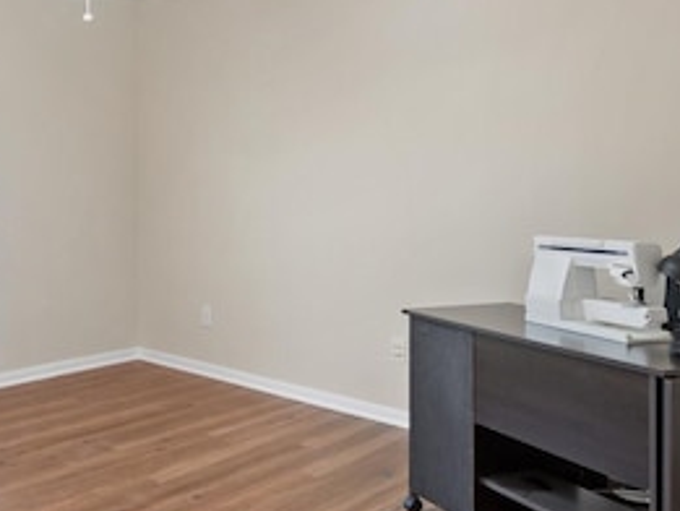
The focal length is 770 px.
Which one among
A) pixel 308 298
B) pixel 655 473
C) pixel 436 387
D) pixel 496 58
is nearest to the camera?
pixel 655 473

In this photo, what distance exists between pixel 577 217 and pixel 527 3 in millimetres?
1000

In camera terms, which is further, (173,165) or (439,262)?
(173,165)

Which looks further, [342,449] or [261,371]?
[261,371]

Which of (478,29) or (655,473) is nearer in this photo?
(655,473)

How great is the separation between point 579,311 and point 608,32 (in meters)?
1.32

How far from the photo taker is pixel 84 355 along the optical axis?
507 centimetres

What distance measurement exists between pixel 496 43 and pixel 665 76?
741mm

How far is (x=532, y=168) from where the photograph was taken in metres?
3.80

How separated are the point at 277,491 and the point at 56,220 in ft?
8.14

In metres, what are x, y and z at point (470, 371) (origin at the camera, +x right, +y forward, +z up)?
(0.43, 2.98, -0.40)

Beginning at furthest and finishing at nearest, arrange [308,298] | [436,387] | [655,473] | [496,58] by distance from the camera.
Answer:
1. [308,298]
2. [496,58]
3. [436,387]
4. [655,473]

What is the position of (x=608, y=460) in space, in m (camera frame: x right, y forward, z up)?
(0.74, 2.56, -0.58)

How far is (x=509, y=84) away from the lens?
12.6ft

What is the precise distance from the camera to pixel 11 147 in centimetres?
447

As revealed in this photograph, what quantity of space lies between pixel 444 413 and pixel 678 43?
1.76 meters

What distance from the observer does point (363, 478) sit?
3523 millimetres

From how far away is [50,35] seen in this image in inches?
183

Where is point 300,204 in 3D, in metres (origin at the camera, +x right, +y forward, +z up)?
(-0.25, 4.57, 0.31)

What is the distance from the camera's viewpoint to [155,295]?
210 inches

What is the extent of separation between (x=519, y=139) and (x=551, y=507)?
169 cm

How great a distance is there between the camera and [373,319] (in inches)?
171

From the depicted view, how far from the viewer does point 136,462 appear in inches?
137
